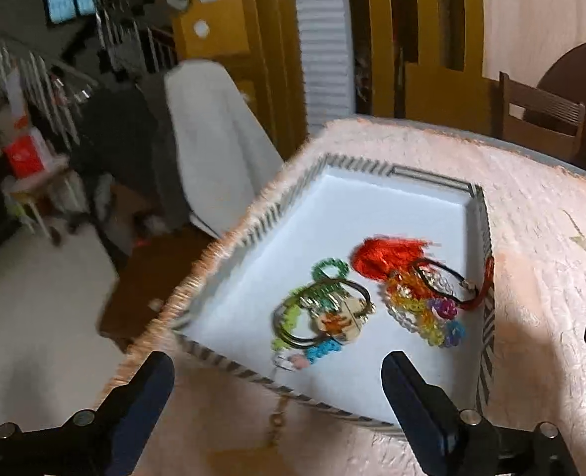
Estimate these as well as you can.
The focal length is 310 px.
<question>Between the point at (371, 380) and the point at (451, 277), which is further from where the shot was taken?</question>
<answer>The point at (451, 277).</answer>
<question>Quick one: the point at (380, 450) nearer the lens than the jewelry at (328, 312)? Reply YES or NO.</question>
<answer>YES.</answer>
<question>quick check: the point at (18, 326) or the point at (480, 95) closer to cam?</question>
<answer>The point at (480, 95).</answer>
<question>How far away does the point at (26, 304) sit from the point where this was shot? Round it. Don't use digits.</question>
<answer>One hundred thirty-five centimetres.</answer>
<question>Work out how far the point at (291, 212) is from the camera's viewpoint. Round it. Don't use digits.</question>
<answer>Thirty-six centimetres.</answer>
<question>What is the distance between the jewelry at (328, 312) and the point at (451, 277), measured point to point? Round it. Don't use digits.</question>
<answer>Thirteen centimetres.</answer>
